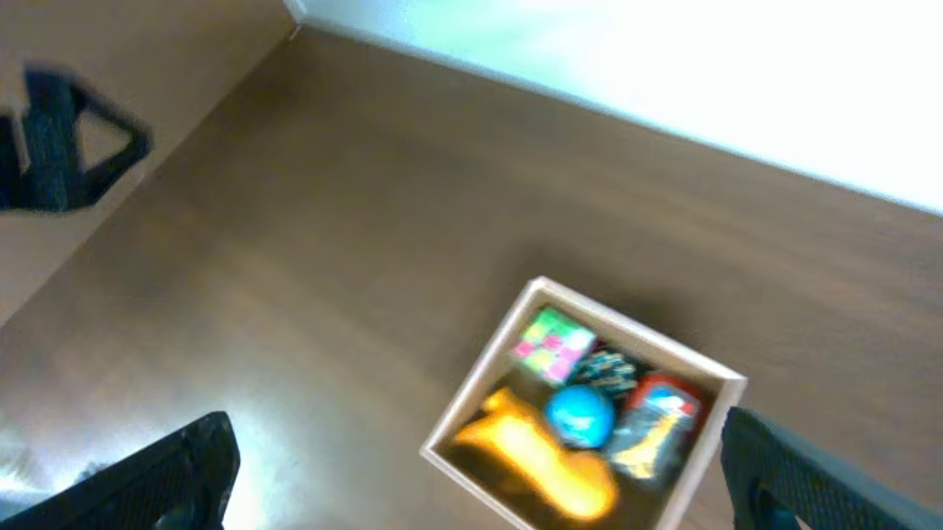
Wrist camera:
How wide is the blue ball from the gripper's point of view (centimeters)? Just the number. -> 5.9
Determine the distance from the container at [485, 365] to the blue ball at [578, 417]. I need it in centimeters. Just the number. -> 9.5
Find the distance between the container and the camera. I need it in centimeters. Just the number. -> 42.6
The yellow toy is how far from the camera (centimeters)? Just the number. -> 41.1
